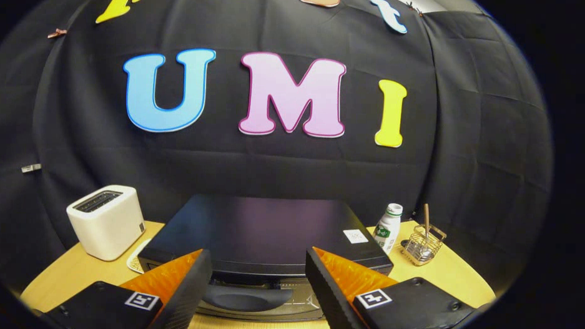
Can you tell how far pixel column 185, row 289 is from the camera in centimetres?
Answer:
Roughly 7.6 cm from the viewpoint.
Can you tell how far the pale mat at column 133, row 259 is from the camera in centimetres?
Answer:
Roughly 31.7 cm from the viewpoint.
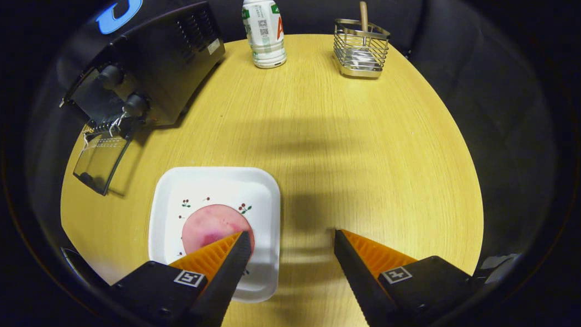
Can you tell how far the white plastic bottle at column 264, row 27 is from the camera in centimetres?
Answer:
Roughly 20.4 cm from the viewpoint.
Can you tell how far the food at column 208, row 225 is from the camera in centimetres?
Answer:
Roughly 16.7 cm from the viewpoint.
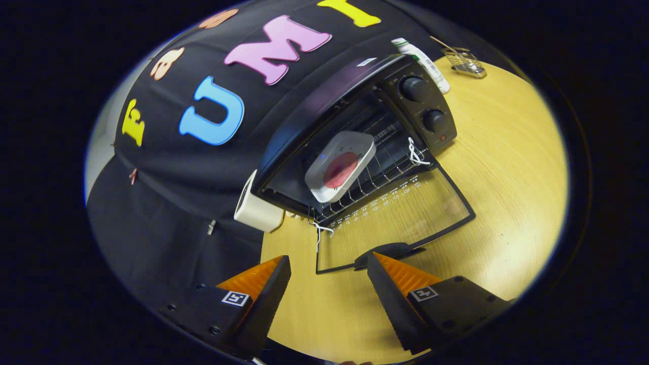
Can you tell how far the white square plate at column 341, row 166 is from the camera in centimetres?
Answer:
Roughly 30.4 cm from the viewpoint.
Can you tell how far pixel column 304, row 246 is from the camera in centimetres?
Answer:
Roughly 38.7 cm from the viewpoint.
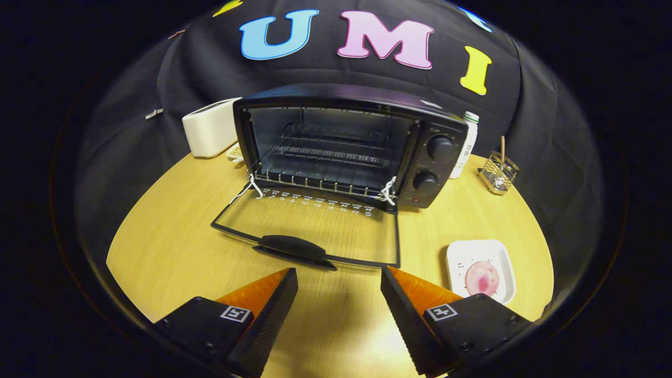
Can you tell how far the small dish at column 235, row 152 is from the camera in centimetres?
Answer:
Roughly 42.9 cm from the viewpoint.
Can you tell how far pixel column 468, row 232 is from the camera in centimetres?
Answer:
Roughly 26.6 cm from the viewpoint.
